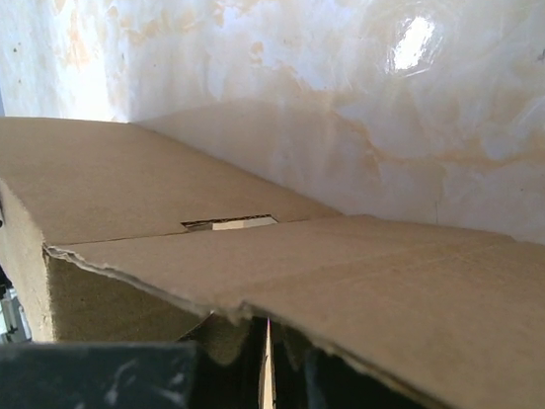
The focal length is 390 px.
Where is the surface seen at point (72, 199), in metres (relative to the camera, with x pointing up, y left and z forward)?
(0.001, 0.051, 0.099)

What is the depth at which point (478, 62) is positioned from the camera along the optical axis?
91 mm

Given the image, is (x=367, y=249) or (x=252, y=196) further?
(x=252, y=196)

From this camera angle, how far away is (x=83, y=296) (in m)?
0.080

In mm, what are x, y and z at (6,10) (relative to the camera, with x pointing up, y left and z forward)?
(217, 298, 442)

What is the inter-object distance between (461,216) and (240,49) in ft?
0.345

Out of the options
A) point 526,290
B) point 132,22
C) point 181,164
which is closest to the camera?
point 526,290

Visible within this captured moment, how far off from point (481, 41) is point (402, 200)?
0.148 feet

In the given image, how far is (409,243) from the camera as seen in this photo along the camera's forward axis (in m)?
0.089

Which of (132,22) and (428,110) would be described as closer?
(428,110)

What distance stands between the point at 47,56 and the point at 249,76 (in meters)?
0.298

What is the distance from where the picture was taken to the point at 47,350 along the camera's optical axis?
1.31 inches

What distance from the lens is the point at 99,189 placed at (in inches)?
4.34

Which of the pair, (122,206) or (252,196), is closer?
(122,206)

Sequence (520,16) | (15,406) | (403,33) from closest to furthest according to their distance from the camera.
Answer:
(15,406)
(520,16)
(403,33)

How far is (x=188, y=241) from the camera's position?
84 millimetres

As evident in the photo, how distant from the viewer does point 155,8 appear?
19.8 cm

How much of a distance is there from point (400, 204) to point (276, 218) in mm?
37

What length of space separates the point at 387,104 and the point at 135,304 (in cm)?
8.5

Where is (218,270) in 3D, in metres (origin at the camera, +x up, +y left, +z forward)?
(-0.012, 0.009, 0.068)

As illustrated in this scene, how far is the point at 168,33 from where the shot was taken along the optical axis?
0.193 m

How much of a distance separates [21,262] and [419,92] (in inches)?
4.58

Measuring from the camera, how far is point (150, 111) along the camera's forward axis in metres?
0.226
